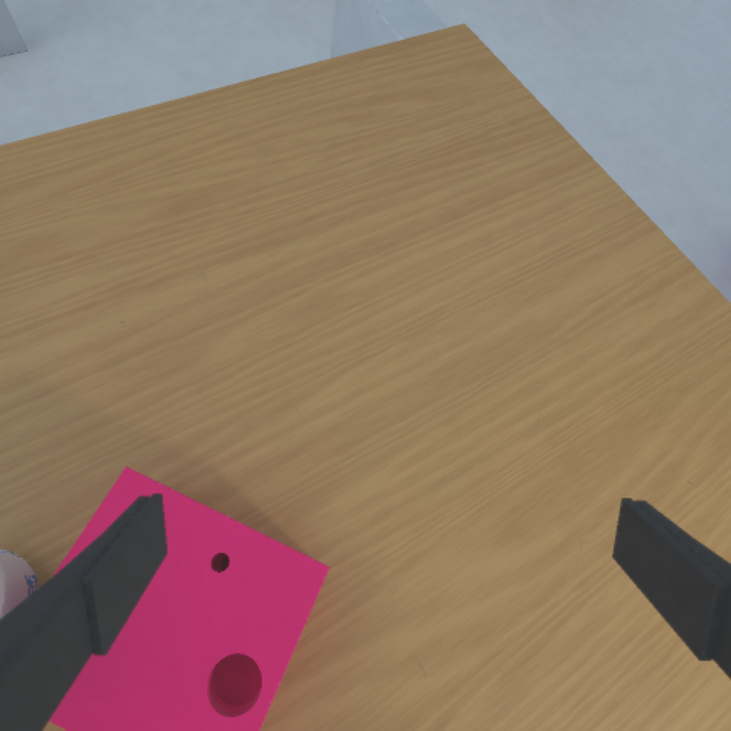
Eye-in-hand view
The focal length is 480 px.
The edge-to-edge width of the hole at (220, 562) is 10 millimeters.
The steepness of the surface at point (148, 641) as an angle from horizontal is 0°.
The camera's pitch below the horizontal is 65°.
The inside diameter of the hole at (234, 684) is 26 millimeters.
